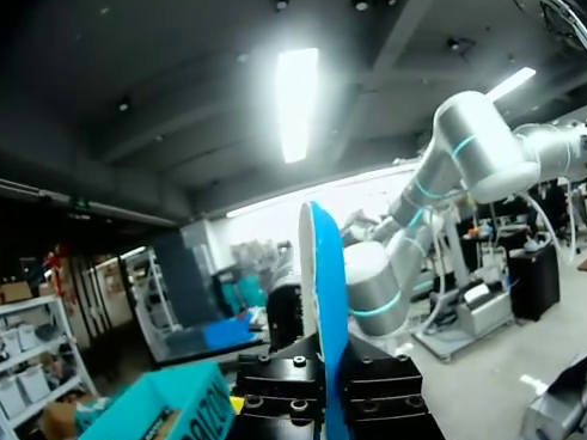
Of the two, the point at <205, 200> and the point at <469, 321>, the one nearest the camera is the point at <469, 321>.
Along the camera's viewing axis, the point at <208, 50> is 2.07 metres out.
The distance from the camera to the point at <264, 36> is 2.07 metres.
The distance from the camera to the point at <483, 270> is 1.80 metres.
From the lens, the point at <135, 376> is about 2.46 metres away.
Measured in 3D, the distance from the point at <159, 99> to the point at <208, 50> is 0.93 metres.
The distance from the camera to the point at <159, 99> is 2.54 metres.
